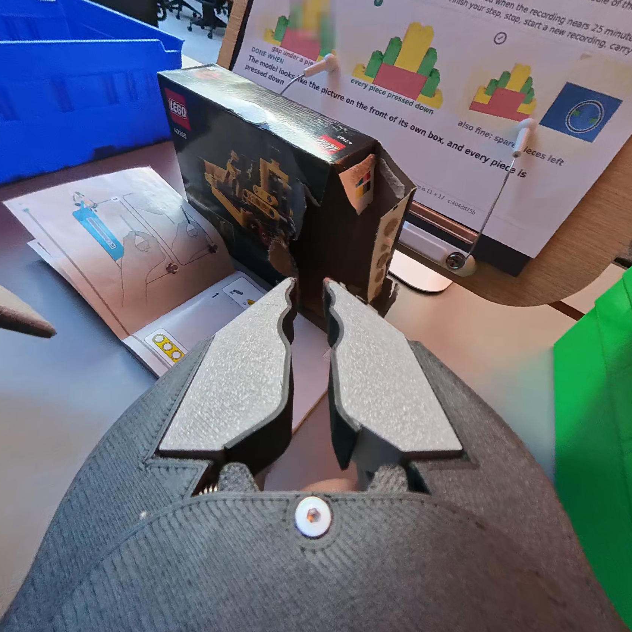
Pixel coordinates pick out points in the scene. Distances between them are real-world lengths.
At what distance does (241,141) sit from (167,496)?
181mm

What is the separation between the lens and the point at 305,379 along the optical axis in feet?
0.660

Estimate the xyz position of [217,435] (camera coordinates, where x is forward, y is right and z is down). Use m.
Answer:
(0.067, -0.022, 0.026)

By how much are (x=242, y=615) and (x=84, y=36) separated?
59.9cm

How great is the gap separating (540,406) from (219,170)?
0.289 m

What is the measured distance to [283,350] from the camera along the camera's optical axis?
0.298 ft

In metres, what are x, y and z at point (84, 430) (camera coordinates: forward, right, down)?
(0.158, -0.123, 0.060)

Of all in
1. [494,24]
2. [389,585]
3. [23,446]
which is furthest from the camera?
[494,24]

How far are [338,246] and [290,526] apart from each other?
15.0 centimetres

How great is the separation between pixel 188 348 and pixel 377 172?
0.159 metres

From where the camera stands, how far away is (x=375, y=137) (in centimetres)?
22.3

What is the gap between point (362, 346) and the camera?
94mm

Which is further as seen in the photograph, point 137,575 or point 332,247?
point 332,247

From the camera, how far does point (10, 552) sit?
0.410 feet

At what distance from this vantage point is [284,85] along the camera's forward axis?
241mm

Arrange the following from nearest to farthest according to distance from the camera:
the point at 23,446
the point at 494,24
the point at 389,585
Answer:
1. the point at 389,585
2. the point at 23,446
3. the point at 494,24

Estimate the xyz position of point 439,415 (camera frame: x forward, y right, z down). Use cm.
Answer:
(7.3, 2.9, 2.4)

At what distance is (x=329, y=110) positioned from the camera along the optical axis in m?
0.232

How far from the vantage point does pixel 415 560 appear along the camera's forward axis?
46 mm

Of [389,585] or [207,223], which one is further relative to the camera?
[207,223]

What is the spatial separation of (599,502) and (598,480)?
12mm

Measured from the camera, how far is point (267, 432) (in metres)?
0.069

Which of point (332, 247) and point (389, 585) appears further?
point (332, 247)
